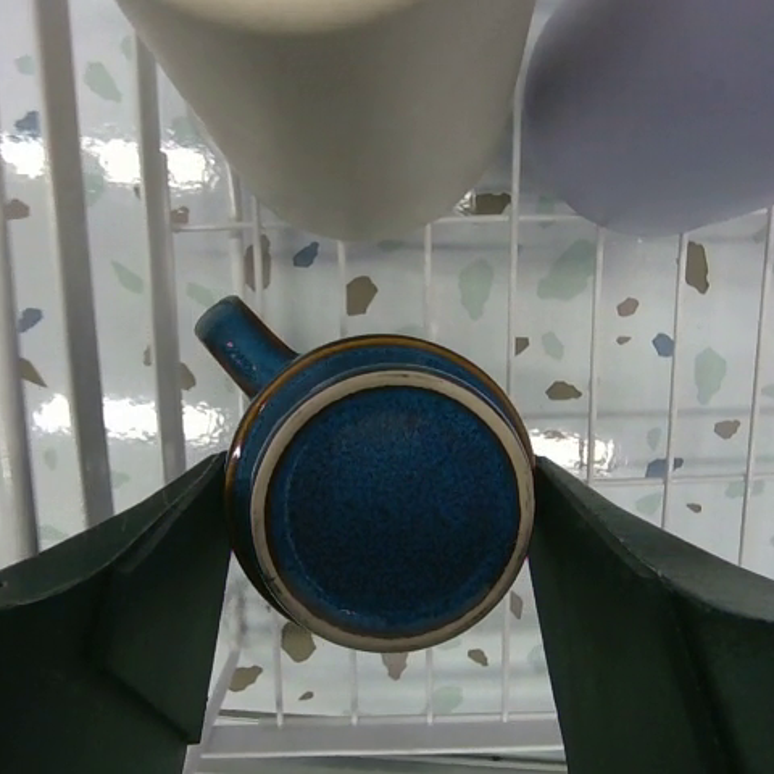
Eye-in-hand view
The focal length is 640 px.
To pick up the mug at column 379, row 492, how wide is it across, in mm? Roughly 57 millimetres
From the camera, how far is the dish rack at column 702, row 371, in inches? Roughly 9.6 inches
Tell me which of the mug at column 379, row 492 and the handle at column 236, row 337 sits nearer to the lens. The mug
